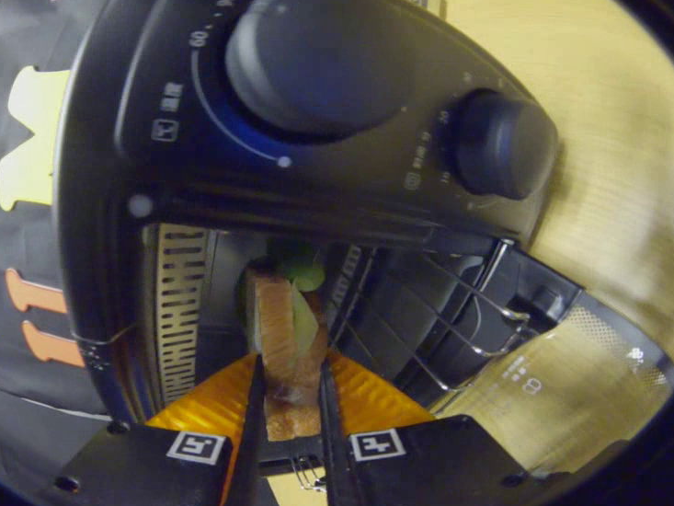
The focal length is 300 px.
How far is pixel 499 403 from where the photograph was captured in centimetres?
13.6

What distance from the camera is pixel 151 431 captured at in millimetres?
56

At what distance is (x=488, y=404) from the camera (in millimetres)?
143

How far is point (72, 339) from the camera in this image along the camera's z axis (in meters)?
0.455

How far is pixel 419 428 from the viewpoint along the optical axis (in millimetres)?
70

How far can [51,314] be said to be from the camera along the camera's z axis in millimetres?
420
